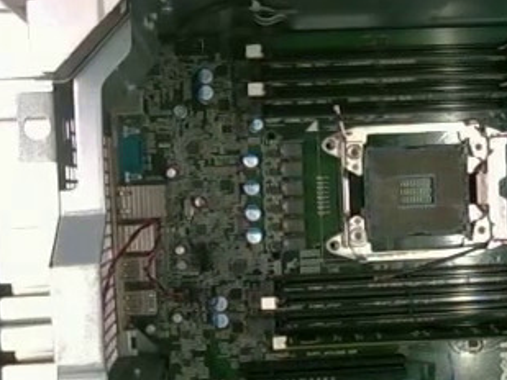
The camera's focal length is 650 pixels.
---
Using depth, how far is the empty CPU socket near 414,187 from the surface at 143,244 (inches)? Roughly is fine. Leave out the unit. 6
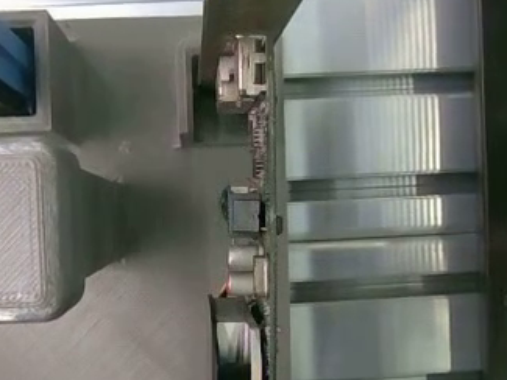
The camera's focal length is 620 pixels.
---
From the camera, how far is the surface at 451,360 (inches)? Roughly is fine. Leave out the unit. 10
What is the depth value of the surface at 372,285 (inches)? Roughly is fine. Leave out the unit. 10
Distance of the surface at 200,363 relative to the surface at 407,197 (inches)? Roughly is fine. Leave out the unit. 4
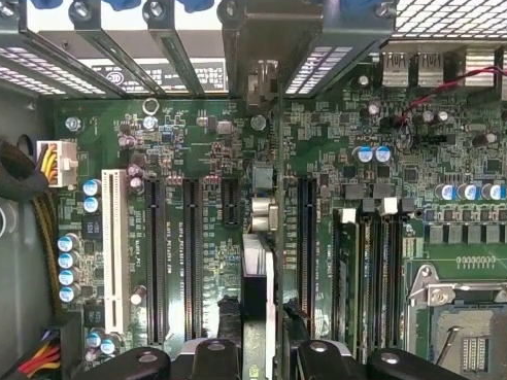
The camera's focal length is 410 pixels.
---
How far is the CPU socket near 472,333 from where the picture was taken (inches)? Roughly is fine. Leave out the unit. 9
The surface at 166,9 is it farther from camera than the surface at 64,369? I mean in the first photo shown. Yes
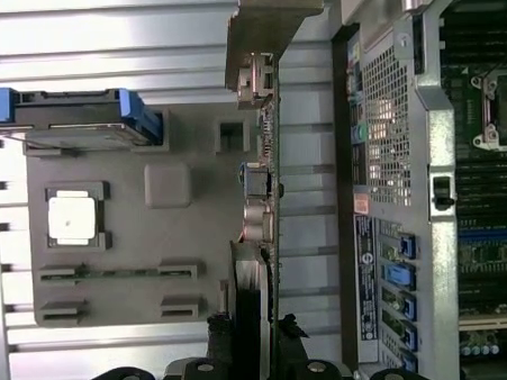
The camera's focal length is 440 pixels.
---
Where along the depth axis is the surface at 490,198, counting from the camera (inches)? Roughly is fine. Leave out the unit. 17
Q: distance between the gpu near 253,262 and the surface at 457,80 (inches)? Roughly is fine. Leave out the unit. 14
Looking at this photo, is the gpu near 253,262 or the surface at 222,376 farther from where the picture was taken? gpu near 253,262
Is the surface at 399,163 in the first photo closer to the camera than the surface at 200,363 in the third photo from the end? No
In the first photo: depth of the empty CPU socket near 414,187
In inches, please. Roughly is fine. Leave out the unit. 14
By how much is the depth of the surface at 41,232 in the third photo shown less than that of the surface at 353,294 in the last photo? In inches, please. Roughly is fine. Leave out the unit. 8
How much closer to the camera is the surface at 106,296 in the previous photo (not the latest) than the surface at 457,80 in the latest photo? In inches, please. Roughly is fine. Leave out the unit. 8
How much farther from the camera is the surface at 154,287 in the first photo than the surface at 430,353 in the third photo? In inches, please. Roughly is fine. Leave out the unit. 5
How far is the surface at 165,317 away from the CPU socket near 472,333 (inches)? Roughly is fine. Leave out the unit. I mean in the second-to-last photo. 7
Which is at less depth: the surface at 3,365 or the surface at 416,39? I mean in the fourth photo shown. surface at 416,39
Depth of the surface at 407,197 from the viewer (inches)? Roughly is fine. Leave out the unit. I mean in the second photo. 10
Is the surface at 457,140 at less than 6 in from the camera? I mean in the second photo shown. No
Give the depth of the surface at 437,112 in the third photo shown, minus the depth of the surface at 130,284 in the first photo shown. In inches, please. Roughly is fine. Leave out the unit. -5
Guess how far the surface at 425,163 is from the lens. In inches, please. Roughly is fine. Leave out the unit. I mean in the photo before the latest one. 9
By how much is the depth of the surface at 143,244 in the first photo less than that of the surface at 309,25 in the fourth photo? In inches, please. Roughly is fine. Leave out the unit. 4
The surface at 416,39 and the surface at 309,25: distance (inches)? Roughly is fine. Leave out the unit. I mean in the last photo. 7
